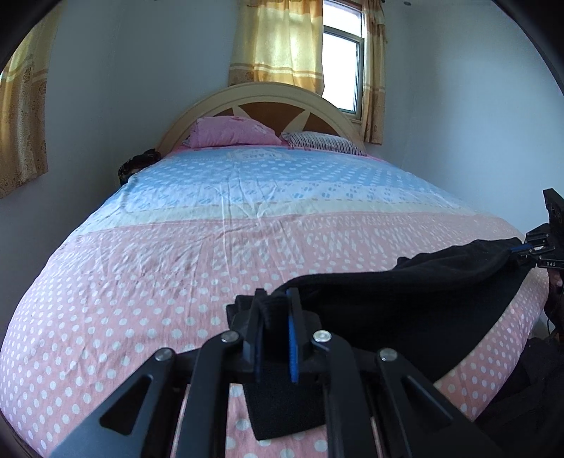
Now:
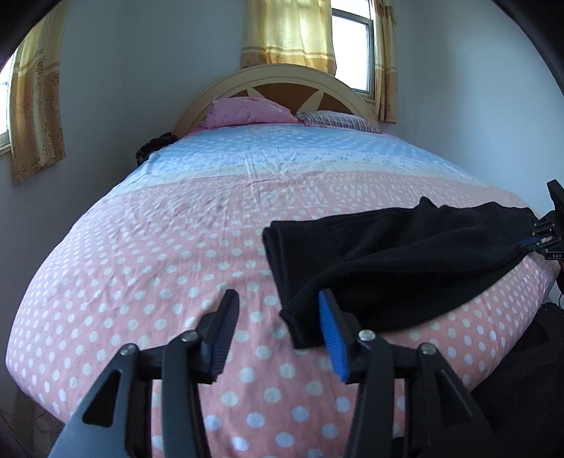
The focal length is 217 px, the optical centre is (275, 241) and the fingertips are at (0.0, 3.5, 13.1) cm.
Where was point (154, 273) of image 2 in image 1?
[123, 351]
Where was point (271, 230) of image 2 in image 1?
[235, 309]
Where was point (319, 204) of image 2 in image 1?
[294, 264]
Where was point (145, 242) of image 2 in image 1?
[113, 309]
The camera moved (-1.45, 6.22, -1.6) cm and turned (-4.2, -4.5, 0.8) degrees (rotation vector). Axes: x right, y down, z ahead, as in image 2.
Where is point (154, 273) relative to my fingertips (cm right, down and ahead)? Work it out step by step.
Match in image 1: (123, 351)
Lens distortion: too large to triangulate
Depth by eye ≈ 17.5 cm
Right of the camera ≈ -11.1 cm
Down from the camera ≈ 3.0 cm
Offset = (right, down, depth) − fingertips = (-11.1, 3.0, 17.5) − (0.0, 3.5, 13.1) = (-11.1, -0.5, 4.4) cm
If I closed now, would that point be between the fingertips? no
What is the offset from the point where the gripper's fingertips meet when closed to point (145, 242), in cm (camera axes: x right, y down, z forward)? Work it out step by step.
Match in image 1: (113, 309)
Lens distortion: too large to triangulate
Depth by eye ≈ 21.3 cm
Right of the camera ≈ -14.8 cm
Down from the camera ≈ 0.2 cm
Offset = (right, down, depth) − fingertips = (-14.8, 0.2, 21.3) − (0.0, 3.5, 13.1) = (-14.8, -3.3, 8.2) cm
If I closed now, would that point be between the fingertips? no
